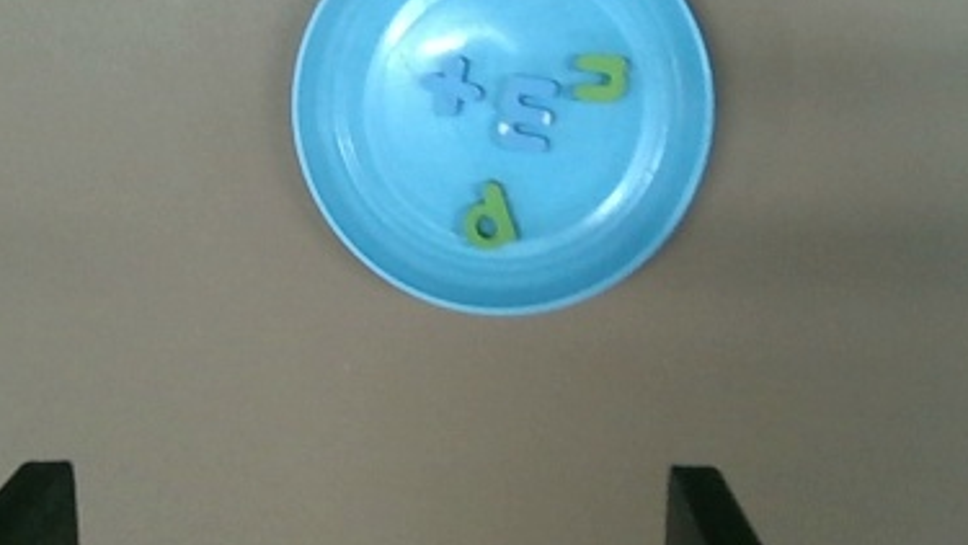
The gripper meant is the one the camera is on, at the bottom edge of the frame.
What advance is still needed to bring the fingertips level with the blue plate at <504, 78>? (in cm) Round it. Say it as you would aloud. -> thirty-four centimetres
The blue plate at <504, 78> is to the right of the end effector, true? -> yes
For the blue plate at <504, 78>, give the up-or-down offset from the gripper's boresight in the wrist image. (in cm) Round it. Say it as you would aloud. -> up: six centimetres
